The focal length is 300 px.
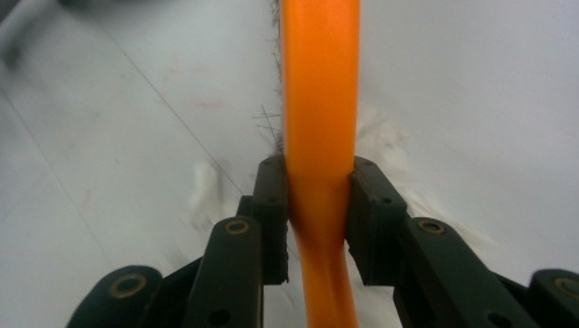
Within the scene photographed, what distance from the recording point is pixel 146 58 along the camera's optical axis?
19.6 cm

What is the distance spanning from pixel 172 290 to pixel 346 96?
6.7cm

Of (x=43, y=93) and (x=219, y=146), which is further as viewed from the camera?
(x=43, y=93)

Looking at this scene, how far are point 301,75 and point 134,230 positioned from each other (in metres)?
0.15

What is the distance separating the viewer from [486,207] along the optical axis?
5.12 inches

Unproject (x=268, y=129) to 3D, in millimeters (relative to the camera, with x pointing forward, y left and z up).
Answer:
(165, 11, 19)

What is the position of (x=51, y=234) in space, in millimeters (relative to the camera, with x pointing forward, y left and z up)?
(195, 157, -47)

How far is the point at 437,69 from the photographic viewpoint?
0.14 m

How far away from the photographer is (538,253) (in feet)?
0.40

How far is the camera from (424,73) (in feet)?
0.48

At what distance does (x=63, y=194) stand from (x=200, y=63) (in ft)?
0.42

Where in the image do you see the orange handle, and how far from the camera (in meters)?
(321, 103), 0.086 meters

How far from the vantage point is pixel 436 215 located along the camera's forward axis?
0.13 meters

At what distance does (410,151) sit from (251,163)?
8.2 centimetres

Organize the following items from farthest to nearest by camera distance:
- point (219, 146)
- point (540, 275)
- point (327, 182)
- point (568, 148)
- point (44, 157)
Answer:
point (44, 157), point (219, 146), point (568, 148), point (327, 182), point (540, 275)

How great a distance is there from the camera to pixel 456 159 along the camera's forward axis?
5.36 inches

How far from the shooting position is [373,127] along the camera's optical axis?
0.15 metres

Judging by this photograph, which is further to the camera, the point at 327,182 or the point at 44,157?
the point at 44,157
